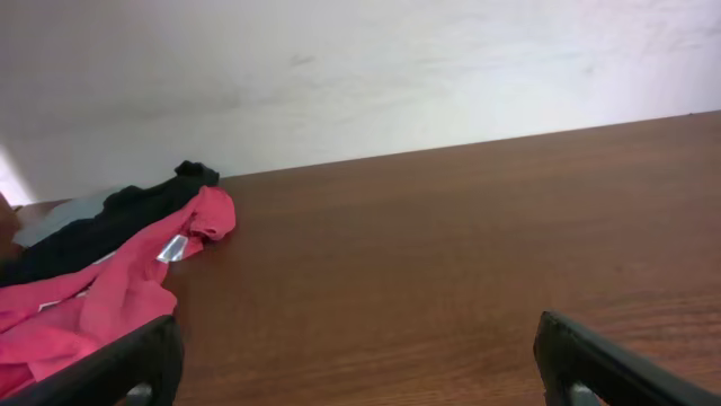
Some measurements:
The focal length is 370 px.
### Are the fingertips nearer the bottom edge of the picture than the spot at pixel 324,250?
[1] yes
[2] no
[1] yes

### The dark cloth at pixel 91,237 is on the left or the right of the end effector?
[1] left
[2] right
[1] left

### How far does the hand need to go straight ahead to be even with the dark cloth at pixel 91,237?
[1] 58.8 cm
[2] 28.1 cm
[2] 28.1 cm

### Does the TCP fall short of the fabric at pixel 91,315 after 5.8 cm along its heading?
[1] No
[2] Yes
[2] Yes

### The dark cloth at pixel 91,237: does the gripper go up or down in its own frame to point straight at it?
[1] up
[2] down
[2] down

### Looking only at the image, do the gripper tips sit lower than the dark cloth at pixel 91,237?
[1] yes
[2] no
[1] yes

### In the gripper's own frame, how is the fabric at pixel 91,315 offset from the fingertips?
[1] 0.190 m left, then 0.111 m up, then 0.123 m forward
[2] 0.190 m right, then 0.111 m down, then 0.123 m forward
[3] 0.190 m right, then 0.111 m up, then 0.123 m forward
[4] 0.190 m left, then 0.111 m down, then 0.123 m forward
[4] 0.190 m left, then 0.111 m down, then 0.123 m forward

